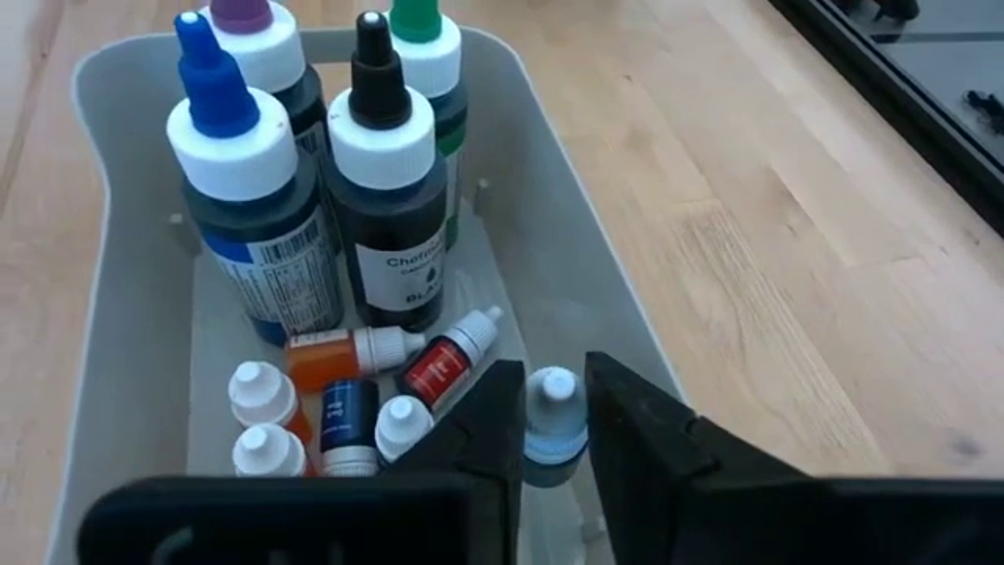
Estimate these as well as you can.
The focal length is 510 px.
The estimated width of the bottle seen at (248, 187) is 3 centimetres.
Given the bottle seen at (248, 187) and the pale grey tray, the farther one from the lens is the pale grey tray.
